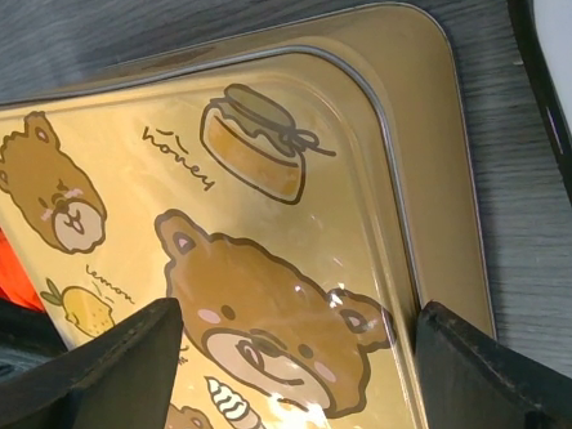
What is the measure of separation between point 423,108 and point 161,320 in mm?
84

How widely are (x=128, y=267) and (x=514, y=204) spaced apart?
132mm

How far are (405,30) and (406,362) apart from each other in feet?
0.289

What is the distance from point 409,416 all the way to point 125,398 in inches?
3.30

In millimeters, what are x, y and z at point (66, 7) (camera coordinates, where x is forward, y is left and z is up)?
(255, 97, 92)

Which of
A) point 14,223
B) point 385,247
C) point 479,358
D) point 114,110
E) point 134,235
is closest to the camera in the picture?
point 479,358

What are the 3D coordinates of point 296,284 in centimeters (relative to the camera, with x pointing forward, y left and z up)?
(15.1, -0.3, -1.9)

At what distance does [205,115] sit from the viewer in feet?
0.461

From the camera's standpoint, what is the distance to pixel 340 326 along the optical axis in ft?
0.493

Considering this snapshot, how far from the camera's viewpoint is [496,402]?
8.4 centimetres

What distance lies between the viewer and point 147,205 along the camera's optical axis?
17.2 centimetres

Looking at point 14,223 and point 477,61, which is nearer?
point 477,61

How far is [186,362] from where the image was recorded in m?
0.208

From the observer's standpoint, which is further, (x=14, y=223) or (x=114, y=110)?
(x=14, y=223)

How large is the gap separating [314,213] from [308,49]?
0.038m

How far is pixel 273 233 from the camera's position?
148mm

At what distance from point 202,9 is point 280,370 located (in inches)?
5.28

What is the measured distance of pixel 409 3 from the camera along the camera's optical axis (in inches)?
6.55

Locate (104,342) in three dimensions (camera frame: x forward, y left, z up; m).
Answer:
(0.110, 0.036, -0.025)

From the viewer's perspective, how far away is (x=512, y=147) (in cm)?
16.9

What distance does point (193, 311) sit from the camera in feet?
0.615

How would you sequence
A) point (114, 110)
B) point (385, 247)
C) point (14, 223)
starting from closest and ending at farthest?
1. point (385, 247)
2. point (114, 110)
3. point (14, 223)

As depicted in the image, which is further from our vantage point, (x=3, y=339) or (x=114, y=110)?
(x=3, y=339)
